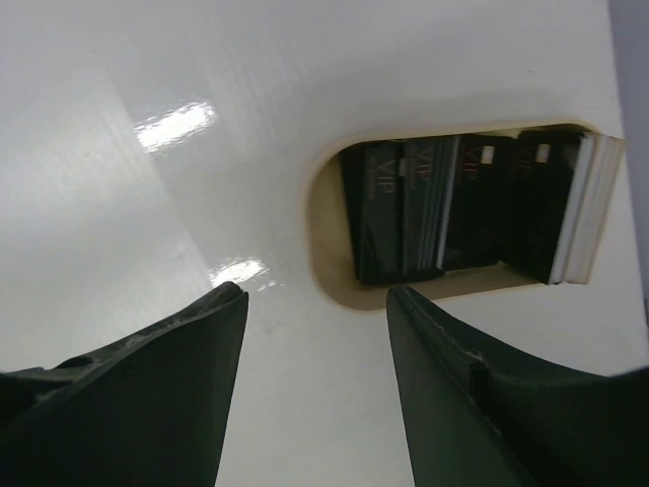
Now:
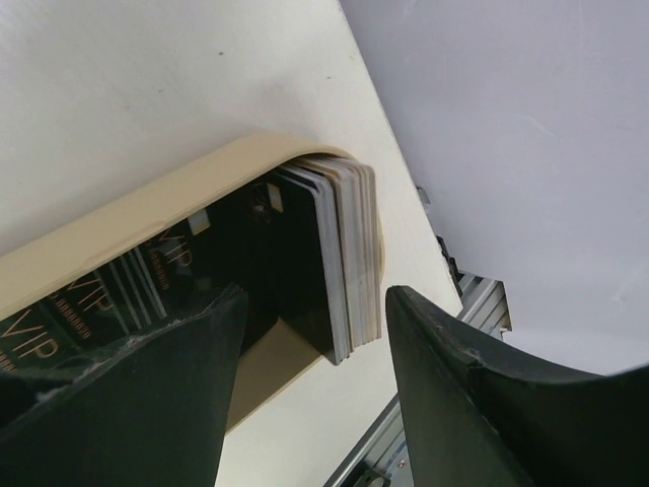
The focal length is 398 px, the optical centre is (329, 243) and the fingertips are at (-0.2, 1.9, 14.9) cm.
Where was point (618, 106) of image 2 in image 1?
out of view
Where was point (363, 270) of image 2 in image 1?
[592, 222]
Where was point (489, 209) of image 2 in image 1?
out of view
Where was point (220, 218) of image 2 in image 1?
[497, 163]
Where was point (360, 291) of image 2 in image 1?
[584, 236]
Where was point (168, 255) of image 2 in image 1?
[466, 165]
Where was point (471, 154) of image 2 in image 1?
out of view
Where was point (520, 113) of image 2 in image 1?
out of view
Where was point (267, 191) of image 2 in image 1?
[536, 151]
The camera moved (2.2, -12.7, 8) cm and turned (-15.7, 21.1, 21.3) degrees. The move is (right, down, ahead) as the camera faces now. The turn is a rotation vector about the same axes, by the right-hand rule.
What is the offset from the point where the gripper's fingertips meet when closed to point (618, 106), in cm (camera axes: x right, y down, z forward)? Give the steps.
In image 1: out of view, so can't triangulate
Depth ≈ 19.7 cm
Right of the camera = (x - centre x) · depth / focal length = (618 - 329) · 19.7 / 398 = 14.3 cm
Down from the camera = (y - centre y) · depth / focal length = (106 - 243) · 19.7 / 398 = -6.8 cm
Offset = (right, down, depth) - fingertips = (14.3, -6.8, 19.7) - (-0.2, 1.9, 14.9) = (14.5, -8.7, 4.8) cm
If I closed now, would that point be between the fingertips? no
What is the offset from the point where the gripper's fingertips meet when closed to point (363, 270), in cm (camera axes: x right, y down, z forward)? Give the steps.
In image 1: (592, 222)
Lens distortion: small
Without the rotation = (592, 222) rotated by (15.7, -21.1, -21.3) degrees = (388, 57)
Parallax in y = 57 - 270 = -213 px
Pixels from centre = 57 - 243 = -186 px
Depth = (focal length · move down - pixels from centre · move ahead) / parallax = (398 · (-12.7) - (-186) · 8) / (-213) = (-5054.6 - (-1488)) / (-213) = -3566.6 / (-213) = 16.7 cm
Right of the camera = (x - centre x) · depth / focal length = (363 - 329) · 16.7 / 398 = 1.4 cm
Down from the camera = (y - centre y) · depth / focal length = (270 - 243) · 16.7 / 398 = 1.1 cm
Offset = (right, down, depth) - fingertips = (1.4, 1.1, 16.7) - (-0.2, 1.9, 14.9) = (1.6, -0.8, 1.8) cm
If I closed now, would that point be between the fingertips? no
